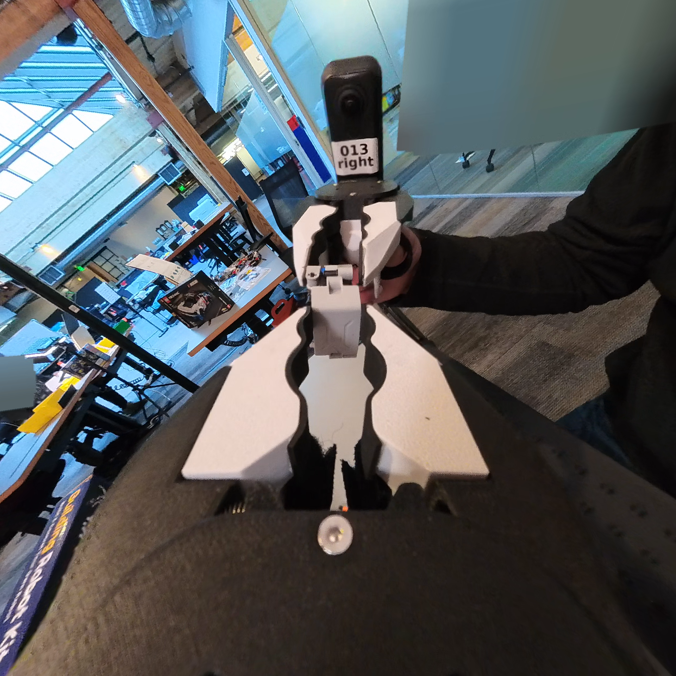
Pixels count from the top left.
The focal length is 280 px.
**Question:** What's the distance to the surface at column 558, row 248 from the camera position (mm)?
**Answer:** Around 359 millimetres.

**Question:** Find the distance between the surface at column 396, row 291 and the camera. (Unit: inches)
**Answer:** Around 11.5 inches.

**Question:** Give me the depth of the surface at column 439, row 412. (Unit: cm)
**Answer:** Around 7.7 centimetres.

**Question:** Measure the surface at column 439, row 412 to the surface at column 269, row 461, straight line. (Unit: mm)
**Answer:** Around 46 millimetres.

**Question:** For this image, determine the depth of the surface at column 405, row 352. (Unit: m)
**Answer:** Around 0.100 metres.

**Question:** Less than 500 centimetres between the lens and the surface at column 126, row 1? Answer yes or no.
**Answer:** Yes.

